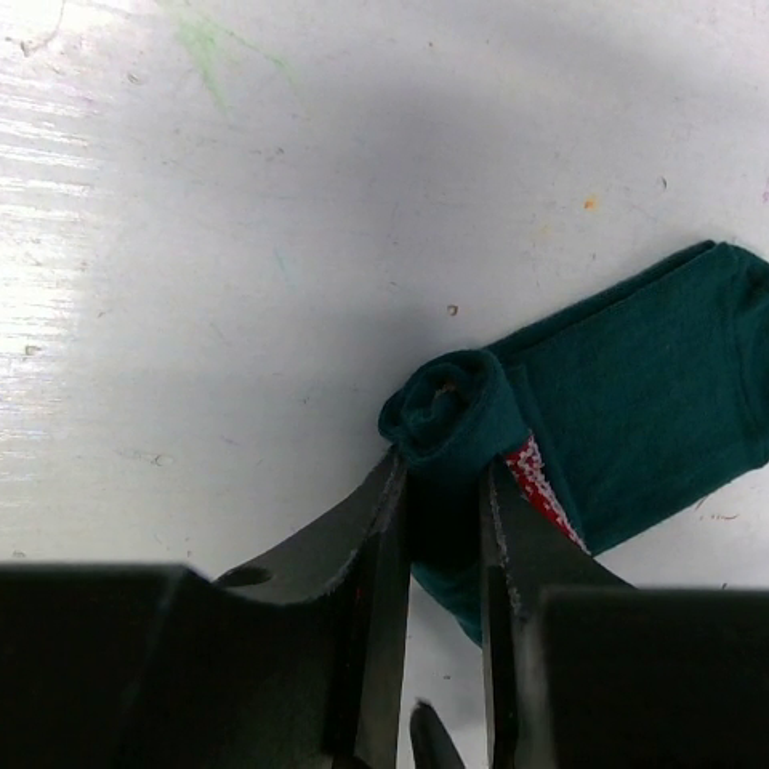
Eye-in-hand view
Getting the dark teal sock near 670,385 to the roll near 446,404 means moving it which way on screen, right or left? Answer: Left.
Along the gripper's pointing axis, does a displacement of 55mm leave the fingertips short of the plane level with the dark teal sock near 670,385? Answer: No.
